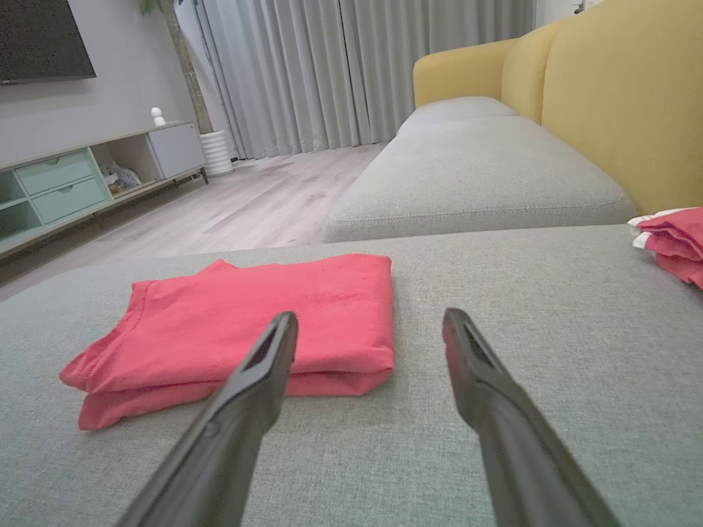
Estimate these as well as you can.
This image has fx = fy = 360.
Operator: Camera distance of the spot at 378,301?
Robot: roughly 0.25 meters
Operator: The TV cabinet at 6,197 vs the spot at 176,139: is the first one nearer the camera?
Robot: yes
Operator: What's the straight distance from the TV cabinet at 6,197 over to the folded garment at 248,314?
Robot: roughly 2.23 meters
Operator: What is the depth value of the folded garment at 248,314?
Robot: roughly 0.25 meters
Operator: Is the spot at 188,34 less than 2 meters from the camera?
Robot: no
